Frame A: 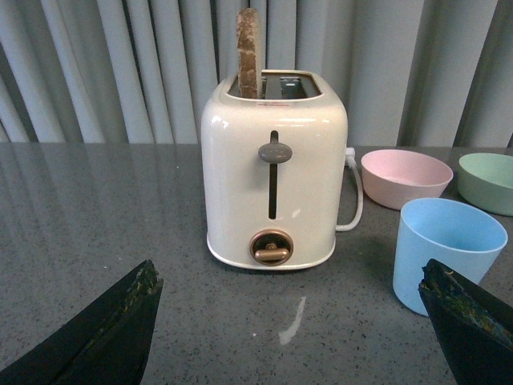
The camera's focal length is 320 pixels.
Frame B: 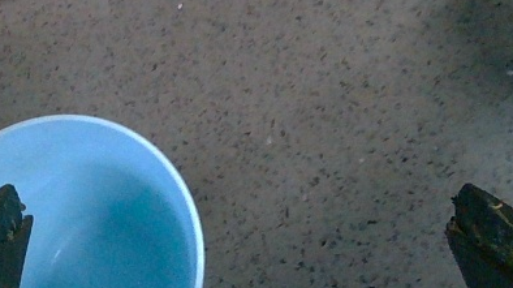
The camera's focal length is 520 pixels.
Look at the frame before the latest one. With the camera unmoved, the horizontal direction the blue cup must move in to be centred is left.
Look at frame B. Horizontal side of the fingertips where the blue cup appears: left
